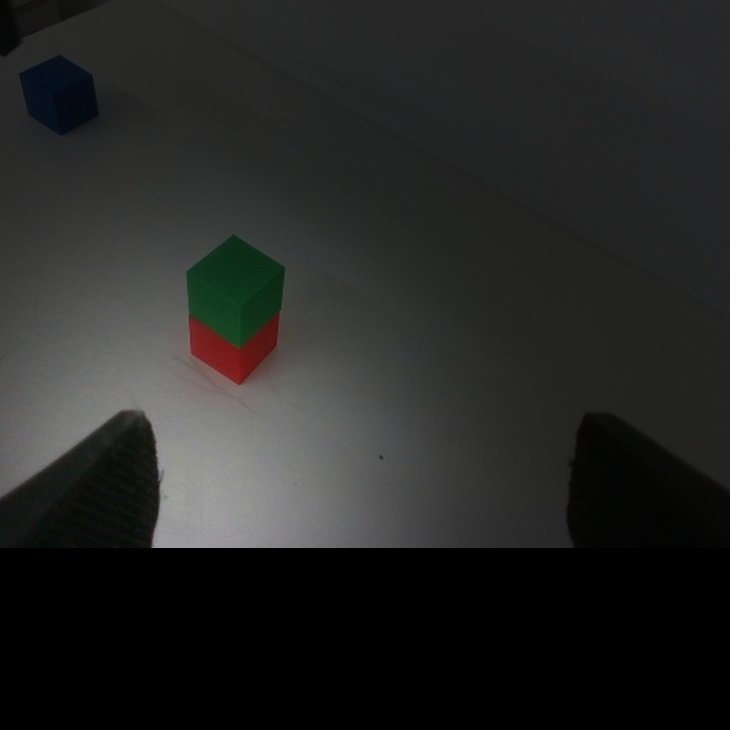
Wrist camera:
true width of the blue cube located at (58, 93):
3.0 inches
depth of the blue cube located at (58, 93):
26.2 inches
